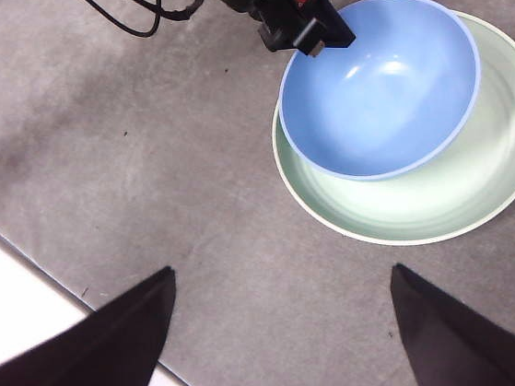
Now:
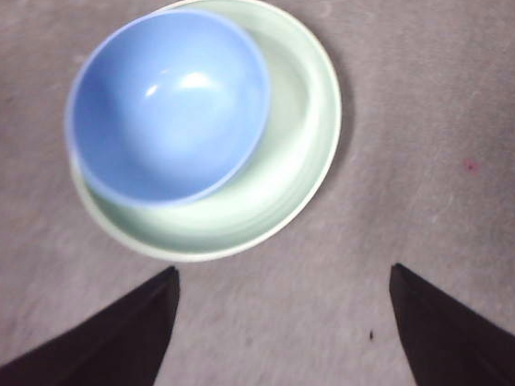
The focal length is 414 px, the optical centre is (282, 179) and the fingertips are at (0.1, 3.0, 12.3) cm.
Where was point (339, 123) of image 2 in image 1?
out of view
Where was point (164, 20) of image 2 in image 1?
[385, 3]
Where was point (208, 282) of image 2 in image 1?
[363, 267]
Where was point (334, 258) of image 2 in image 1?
[499, 285]
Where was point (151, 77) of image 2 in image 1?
[356, 58]
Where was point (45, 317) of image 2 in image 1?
[216, 252]
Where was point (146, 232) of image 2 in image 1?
[311, 196]
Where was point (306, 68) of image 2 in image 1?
[513, 88]
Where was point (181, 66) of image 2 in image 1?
[389, 51]
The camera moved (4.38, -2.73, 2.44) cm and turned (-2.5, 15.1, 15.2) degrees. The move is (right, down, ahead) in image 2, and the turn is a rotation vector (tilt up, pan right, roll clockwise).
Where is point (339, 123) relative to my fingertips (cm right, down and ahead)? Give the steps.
In image 1: out of view, so can't triangulate
Depth by eye ≈ 28.7 cm
Right of the camera = (x − centre x) × depth / focal length = (339 − 282) × 28.7 / 414 = 4.0 cm
Down from the camera = (y − centre y) × depth / focal length = (123 − 179) × 28.7 / 414 = -3.9 cm
Offset = (right, down, depth) − fingertips = (4.0, -3.9, 28.7) − (0.1, 3.0, 12.3) = (3.9, -6.9, 16.4) cm
If I closed now, would that point be between the fingertips? no
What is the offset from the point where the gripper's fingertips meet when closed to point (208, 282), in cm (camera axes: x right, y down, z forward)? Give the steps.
In image 1: (363, 267)
Lens distortion: small
Corrected for the turn = (363, 267) rotated by (2.5, -15.1, -15.2) degrees = (271, 237)
Parallax in x = 271 − 208 = 63 px
Pixels from centre = 271 − 282 = -11 px
Depth = (focal length × move right − pixels from centre × move ahead) / parallax = (414 × 4.38 − (-11) × 2.44) / 63 = (1813.32 − (-26.84)) / 63 = 1840.16 / 63 = 29.2 cm
Right of the camera = (x − centre x) × depth / focal length = (208 − 282) × 29.2 / 414 = -5.2 cm
Down from the camera = (y − centre y) × depth / focal length = (282 − 179) × 29.2 / 414 = 7.3 cm
Offset = (right, down, depth) − fingertips = (-5.2, 7.3, 29.2) − (0.1, 3.0, 12.3) = (-5.3, 4.3, 16.9) cm
If I closed now, would that point be between the fingertips? no
